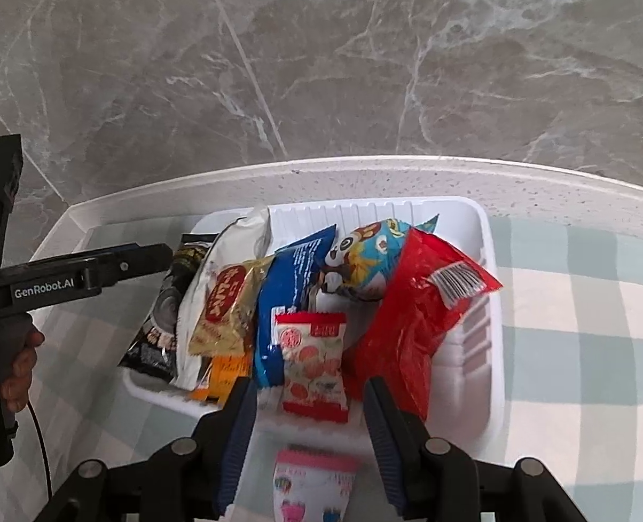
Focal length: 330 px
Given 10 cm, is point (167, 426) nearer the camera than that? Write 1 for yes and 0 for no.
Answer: 0
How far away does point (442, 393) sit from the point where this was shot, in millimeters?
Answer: 186
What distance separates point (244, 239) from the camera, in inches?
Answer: 10.8
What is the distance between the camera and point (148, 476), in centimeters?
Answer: 5.5
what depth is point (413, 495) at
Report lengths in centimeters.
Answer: 5.9
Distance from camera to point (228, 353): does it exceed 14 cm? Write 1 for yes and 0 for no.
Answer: 1
